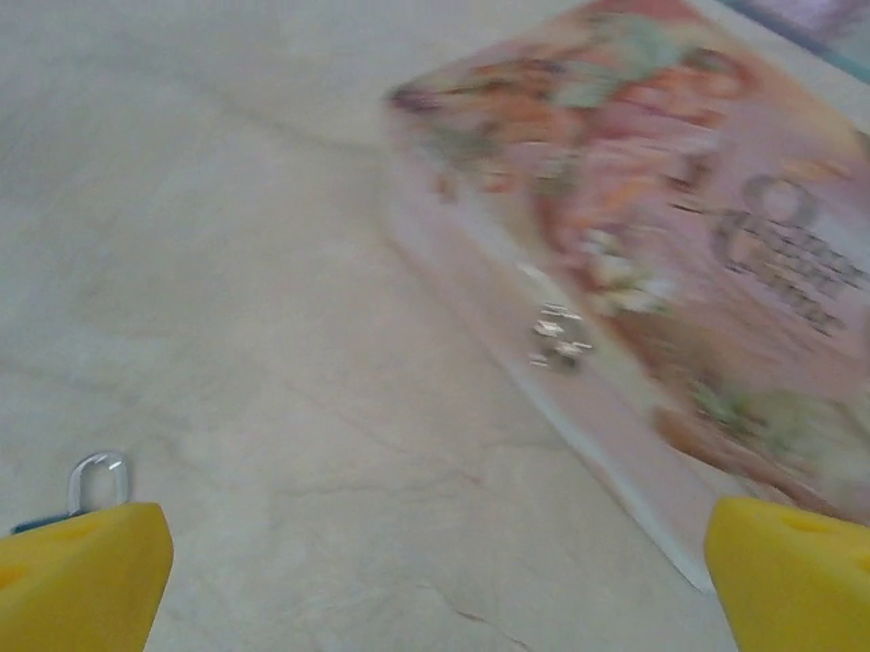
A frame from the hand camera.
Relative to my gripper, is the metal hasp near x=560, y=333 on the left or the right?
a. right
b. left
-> a.
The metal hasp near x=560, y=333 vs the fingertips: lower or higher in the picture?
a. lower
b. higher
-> b.
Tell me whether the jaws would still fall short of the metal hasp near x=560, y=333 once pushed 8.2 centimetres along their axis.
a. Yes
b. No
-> a.
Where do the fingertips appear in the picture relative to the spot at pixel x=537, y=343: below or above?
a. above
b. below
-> b.
